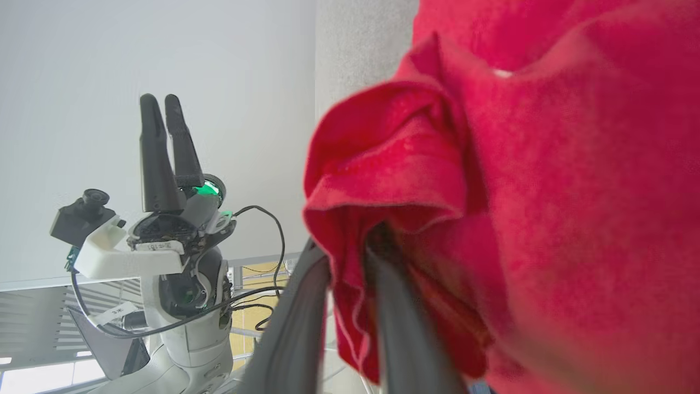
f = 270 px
Q1. Where along the depth axis is the point at (124, 259), counting from the camera?
A1. 7.3 in

Q2. What's the camera's distance to the point at (108, 229)?
A2. 8.1 in

Q3. How far back from the lens is the point at (93, 242)?
A3. 7.7 in

Q4. Does the point at (181, 252) sit beyond the 4 in mark from the camera? True or false?
A4. true

Q5. The point at (149, 250) is less than 10 in from camera, true? True or false?
A5. true

